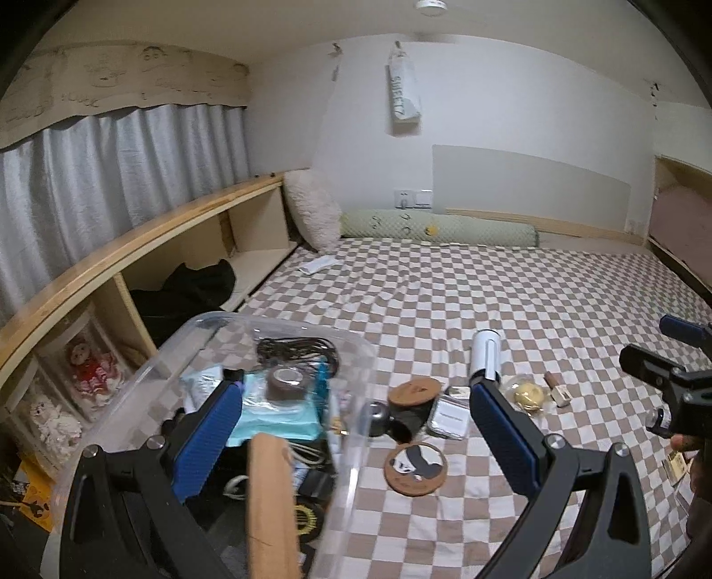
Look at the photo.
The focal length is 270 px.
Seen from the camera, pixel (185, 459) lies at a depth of six centimetres.
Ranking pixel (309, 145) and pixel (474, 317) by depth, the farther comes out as pixel (309, 145).
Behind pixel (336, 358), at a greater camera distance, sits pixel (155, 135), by twenty-six centimetres.
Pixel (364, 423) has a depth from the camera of twenty-four centimetres.
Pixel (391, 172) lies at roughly one hundred eleven centimetres from the camera.
